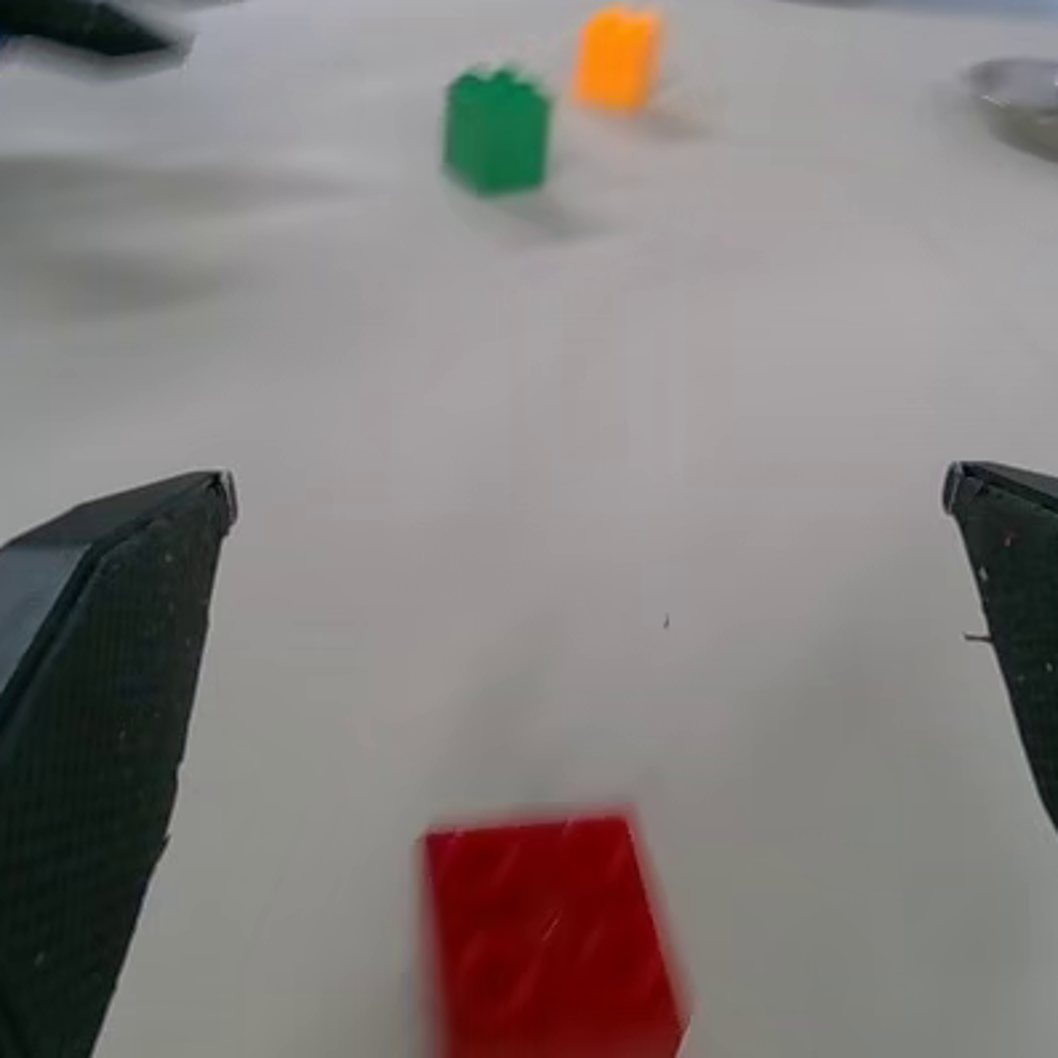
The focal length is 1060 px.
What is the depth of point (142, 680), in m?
0.080
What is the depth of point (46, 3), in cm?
33.1
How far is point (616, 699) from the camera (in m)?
0.220
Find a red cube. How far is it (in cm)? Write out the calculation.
Pixel: (544, 936)
Endpoints: (428, 952), (662, 931)
Apparent span = √((662 - 428)² + (952 - 931)²) = 235 px
Real span ≈ 3.1 cm
Distance from the camera = focal length × real span / apparent span = 1060 × 3.1 / 235 = 14.0 cm
